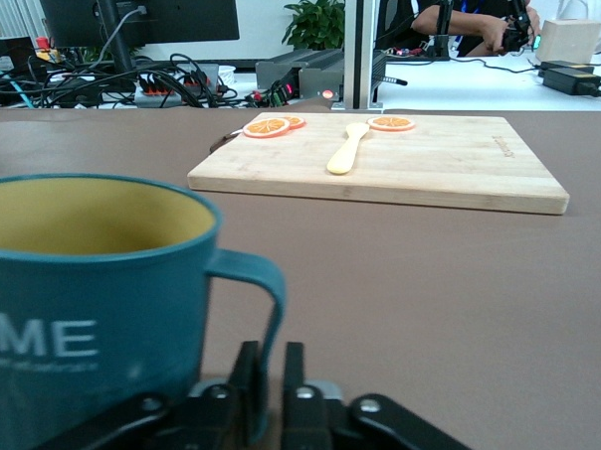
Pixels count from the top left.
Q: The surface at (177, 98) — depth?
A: ~72.6 centimeters
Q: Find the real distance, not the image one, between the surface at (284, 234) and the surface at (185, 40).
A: ~80.6 centimeters
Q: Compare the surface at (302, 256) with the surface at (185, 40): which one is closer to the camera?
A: the surface at (302, 256)
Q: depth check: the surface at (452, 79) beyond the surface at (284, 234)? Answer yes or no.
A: yes
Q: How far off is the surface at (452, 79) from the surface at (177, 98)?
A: ~59.7 centimeters
